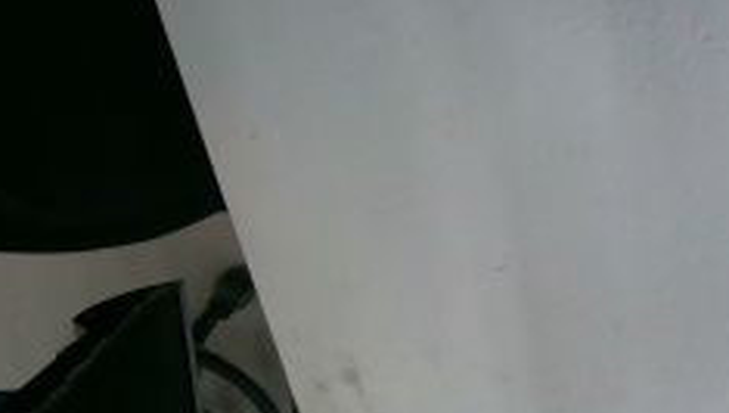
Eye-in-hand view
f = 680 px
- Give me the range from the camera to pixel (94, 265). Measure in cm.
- Looks like 103 centimetres.
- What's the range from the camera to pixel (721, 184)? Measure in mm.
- The depth is 247 millimetres.
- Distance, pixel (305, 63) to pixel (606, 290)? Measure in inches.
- I'd say 6 inches.
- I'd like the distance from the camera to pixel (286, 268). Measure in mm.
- The depth is 279 millimetres.
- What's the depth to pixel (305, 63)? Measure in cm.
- Looks like 26 centimetres.
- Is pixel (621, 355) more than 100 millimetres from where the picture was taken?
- yes
